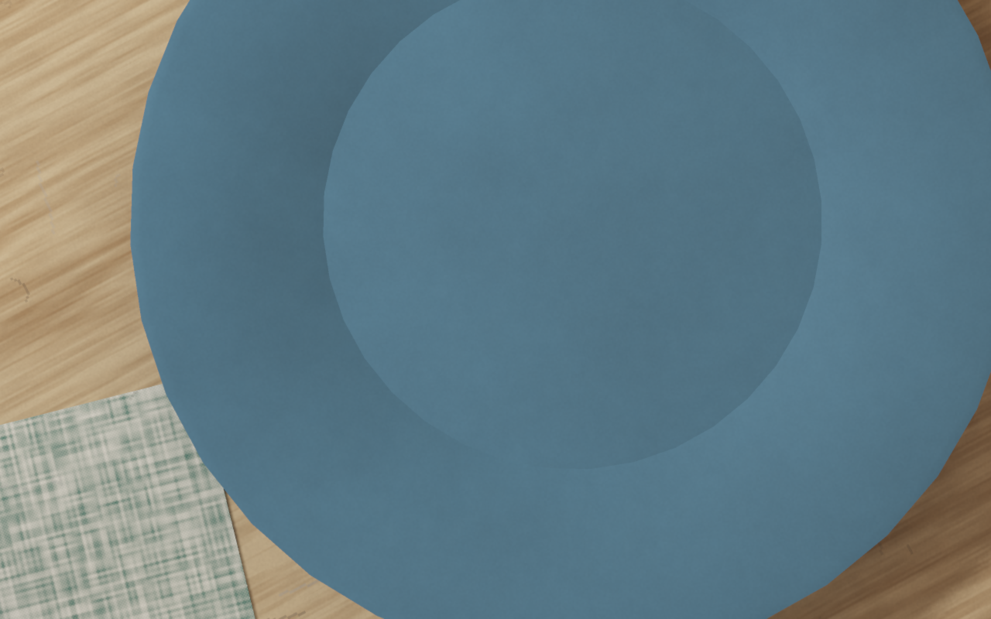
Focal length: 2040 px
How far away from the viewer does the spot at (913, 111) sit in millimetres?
Around 554 mm

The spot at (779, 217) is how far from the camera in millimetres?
Around 561 mm

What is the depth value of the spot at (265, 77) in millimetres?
Around 556 mm

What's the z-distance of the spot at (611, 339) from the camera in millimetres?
Around 558 mm

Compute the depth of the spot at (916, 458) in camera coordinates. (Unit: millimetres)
Around 544 mm

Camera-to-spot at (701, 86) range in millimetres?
Around 563 mm

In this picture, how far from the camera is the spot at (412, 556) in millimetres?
Around 545 mm

